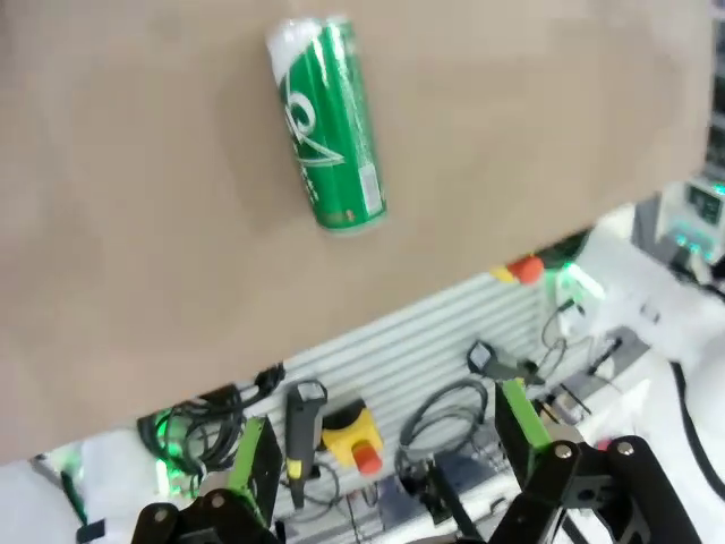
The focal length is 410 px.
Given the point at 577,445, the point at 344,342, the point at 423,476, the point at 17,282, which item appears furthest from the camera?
the point at 423,476

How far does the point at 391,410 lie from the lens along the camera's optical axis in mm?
624

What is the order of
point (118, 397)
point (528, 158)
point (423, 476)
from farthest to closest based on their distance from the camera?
point (423, 476), point (528, 158), point (118, 397)

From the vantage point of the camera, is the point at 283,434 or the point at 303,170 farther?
the point at 283,434

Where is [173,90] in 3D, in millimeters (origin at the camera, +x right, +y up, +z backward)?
(-107, 112, -207)

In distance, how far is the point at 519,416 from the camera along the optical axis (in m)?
0.126

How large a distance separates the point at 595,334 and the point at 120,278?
2.218 feet

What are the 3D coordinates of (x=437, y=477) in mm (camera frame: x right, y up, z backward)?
(156, -373, -711)

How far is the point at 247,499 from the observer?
4.15 inches

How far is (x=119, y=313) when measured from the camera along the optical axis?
0.263 m

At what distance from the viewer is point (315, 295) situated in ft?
1.093

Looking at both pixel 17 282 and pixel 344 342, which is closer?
pixel 17 282

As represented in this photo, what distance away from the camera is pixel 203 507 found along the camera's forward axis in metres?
0.100

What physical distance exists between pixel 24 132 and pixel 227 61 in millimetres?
132

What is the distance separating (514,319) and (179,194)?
1.780 feet

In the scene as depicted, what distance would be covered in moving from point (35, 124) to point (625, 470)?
0.312 metres

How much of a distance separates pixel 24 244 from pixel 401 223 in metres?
0.284

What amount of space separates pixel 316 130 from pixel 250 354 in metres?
0.195

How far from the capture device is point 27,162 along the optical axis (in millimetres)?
183

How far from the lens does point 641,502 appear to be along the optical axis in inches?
2.98

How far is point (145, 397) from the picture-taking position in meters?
0.309

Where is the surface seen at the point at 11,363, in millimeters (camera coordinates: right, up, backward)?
(-268, -64, -235)

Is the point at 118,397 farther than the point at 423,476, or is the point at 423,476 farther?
the point at 423,476
